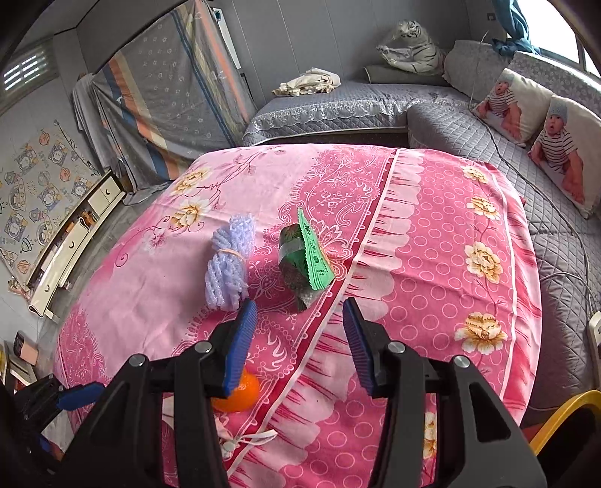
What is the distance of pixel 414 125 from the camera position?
0.94 metres

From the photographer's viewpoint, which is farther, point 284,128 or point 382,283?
point 284,128

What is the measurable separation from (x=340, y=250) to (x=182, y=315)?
0.20 metres

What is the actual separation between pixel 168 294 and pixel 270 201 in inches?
7.97

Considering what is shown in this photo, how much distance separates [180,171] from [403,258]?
2400 millimetres

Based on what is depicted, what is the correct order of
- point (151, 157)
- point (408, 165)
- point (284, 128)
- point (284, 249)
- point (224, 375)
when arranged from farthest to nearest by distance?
point (151, 157), point (284, 128), point (408, 165), point (284, 249), point (224, 375)

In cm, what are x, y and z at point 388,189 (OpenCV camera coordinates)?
(12.1, -7.5, 29.3)

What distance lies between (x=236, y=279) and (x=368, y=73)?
1.98m

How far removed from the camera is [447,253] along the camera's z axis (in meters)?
0.20

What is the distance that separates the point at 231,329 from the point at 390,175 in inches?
11.89

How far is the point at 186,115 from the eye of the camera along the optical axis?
1622 millimetres

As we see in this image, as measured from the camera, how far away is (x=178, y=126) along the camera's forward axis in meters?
1.70

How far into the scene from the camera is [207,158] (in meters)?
0.56

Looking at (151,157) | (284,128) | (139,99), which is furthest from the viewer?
(151,157)

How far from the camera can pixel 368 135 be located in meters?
1.17

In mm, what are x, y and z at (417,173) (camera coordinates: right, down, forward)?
(173, -104, 297)

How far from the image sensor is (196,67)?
1.29 meters

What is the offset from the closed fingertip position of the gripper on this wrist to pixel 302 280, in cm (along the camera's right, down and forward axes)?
(0.1, -0.3, 7.9)

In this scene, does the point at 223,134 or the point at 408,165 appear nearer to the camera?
the point at 408,165

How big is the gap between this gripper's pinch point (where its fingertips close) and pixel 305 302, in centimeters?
8.5

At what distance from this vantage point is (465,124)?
0.71 meters

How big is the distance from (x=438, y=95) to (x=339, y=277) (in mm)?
1496

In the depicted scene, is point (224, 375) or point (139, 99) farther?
point (139, 99)

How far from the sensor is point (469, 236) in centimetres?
20.7

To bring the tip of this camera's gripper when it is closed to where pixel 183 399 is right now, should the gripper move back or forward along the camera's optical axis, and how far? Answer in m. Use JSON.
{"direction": "back", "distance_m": 0.079}

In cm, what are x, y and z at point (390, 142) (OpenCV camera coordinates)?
(51.6, -58.4, 116.5)

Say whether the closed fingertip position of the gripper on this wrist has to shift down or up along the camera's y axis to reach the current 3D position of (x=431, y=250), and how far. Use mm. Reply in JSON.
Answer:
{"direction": "up", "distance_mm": 30}
